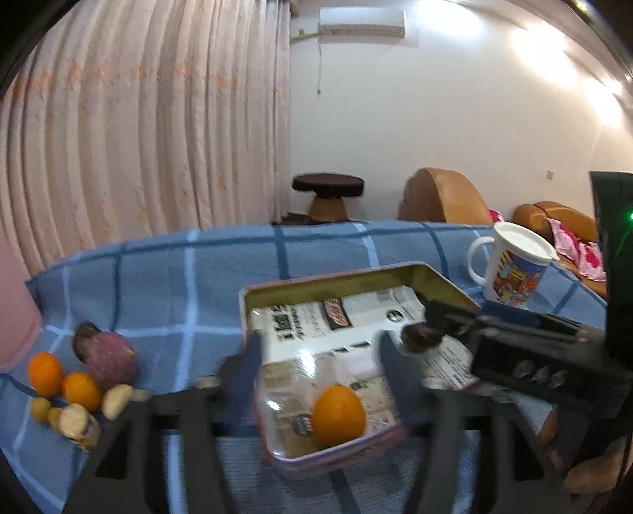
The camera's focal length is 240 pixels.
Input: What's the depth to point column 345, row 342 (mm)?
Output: 215
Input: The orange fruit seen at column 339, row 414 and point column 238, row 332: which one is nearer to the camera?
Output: orange fruit seen at column 339, row 414
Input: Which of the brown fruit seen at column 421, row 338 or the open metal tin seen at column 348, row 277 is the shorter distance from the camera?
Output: brown fruit
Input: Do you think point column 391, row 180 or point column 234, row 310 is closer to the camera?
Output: point column 234, row 310
